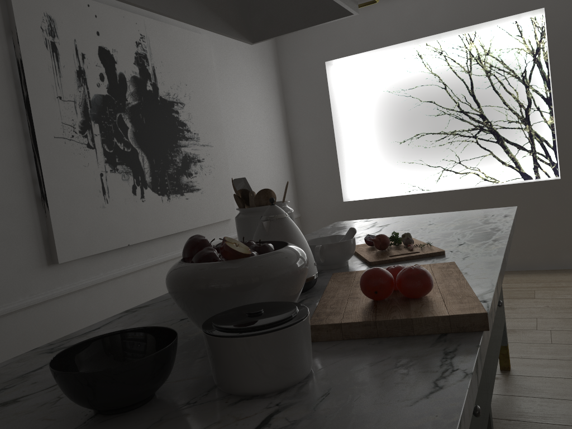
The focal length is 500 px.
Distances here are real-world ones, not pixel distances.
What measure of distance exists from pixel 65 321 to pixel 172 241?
0.88m

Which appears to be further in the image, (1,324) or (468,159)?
(468,159)

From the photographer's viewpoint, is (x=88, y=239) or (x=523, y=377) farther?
(x=88, y=239)

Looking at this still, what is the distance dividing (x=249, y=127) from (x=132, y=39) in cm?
134

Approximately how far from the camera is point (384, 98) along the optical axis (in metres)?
4.63

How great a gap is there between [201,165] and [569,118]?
106 inches

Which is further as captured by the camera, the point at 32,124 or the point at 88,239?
the point at 88,239

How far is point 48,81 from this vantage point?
2.34 m

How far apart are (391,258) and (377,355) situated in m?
0.68

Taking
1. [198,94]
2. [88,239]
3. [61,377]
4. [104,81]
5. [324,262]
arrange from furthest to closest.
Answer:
[198,94]
[104,81]
[88,239]
[324,262]
[61,377]

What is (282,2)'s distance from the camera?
168 centimetres

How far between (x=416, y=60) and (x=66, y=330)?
3618 millimetres

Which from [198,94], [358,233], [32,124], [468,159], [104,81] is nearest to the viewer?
[358,233]

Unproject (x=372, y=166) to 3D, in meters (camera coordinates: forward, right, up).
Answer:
(4.77, 0.83, 0.46)

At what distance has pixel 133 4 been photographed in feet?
4.06

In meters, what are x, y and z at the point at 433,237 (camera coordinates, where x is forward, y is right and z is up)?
(1.71, 0.51, -0.08)

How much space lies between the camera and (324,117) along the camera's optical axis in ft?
14.7

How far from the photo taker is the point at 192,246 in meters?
0.94

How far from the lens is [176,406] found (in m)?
0.67

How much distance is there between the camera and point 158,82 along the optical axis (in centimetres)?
303

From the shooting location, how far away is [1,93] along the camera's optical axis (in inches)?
85.4

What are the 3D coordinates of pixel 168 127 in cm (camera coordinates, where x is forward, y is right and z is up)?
(308, -73, 54)

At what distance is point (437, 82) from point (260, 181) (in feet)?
5.97
